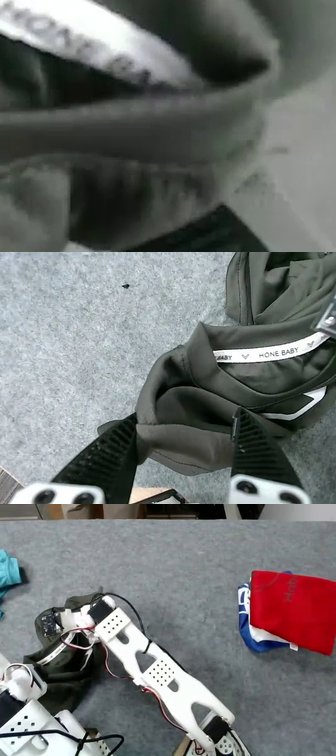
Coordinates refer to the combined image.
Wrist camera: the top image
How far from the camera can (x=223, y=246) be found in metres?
0.097

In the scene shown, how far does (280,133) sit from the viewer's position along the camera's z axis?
0.466 ft

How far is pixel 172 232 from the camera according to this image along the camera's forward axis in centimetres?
10.2

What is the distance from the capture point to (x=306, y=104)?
0.142 meters

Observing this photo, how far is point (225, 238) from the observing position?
0.099 meters

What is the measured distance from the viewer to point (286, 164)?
0.146 meters

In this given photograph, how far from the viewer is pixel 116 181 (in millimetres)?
113
